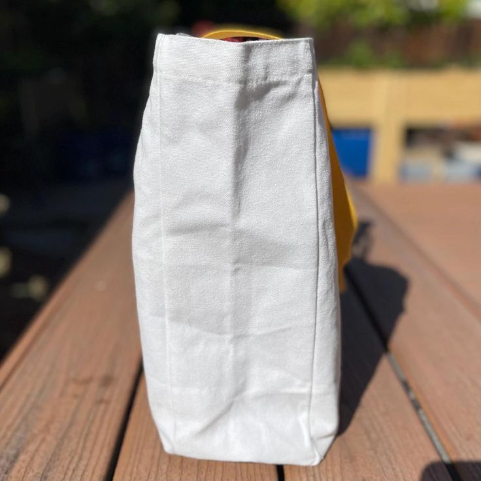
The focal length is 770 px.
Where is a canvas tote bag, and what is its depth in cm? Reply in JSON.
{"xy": [236, 252], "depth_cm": 64.9}
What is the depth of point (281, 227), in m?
0.642
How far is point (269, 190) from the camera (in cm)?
63.6
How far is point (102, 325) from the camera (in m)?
0.955
